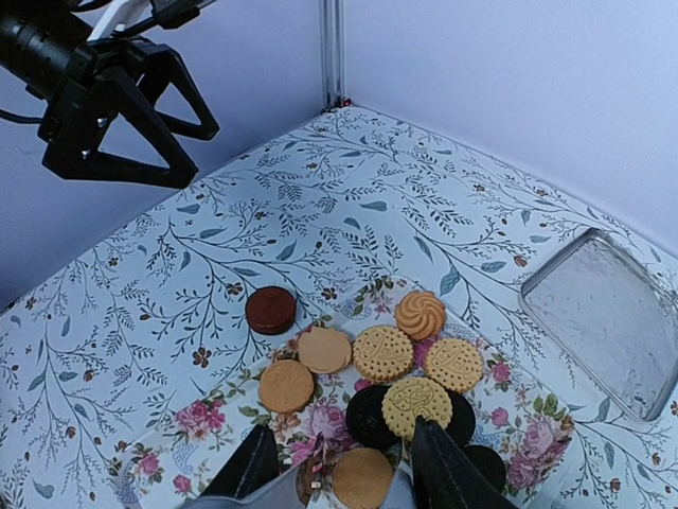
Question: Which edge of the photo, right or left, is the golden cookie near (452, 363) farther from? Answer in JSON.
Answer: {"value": "left"}

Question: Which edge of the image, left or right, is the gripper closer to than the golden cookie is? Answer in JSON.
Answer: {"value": "left"}

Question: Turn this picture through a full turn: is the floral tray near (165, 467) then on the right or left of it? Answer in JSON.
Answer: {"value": "left"}

